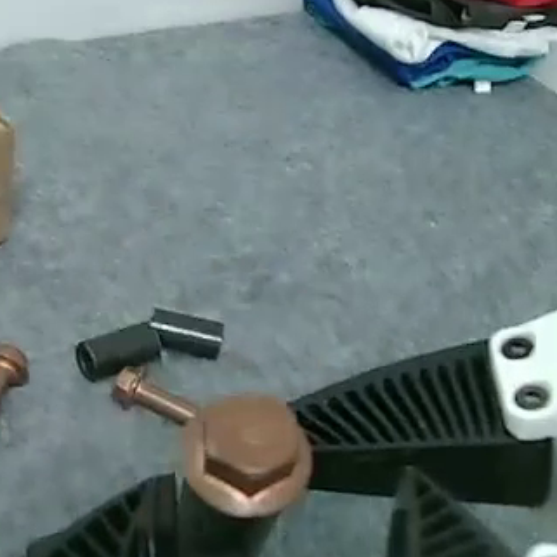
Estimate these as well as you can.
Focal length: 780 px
Input: I'm curious how wide the copper hex-head bolt at (249, 452) is. (in cm) Roughly is fine.
Output: 2 centimetres
